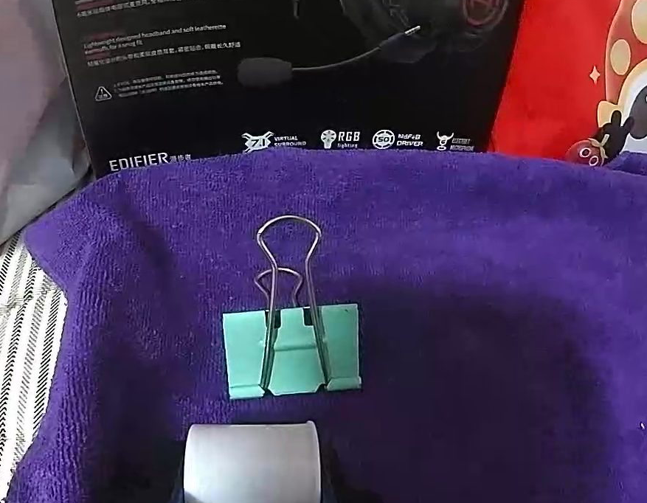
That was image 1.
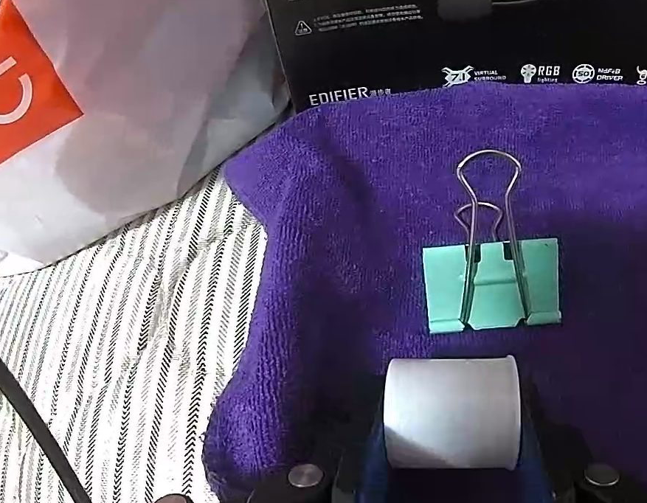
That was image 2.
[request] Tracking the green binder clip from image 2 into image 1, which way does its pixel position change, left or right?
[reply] left
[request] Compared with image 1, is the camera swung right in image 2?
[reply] no
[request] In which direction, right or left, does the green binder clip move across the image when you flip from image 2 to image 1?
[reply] left
